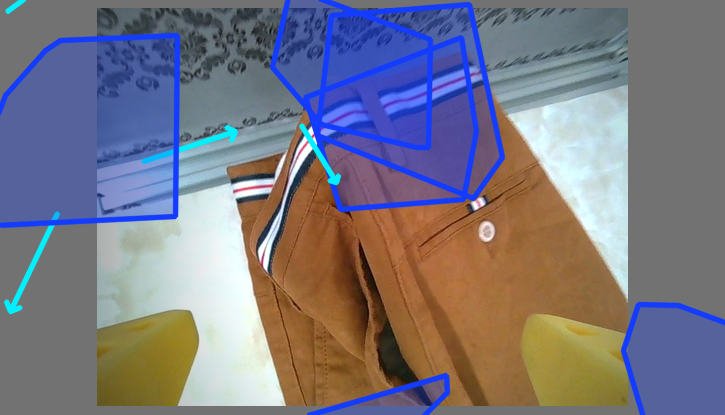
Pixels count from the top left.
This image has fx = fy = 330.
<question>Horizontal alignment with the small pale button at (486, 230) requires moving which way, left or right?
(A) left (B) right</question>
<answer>B</answer>
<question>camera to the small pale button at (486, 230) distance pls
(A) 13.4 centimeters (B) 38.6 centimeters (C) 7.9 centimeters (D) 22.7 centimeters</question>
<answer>D</answer>
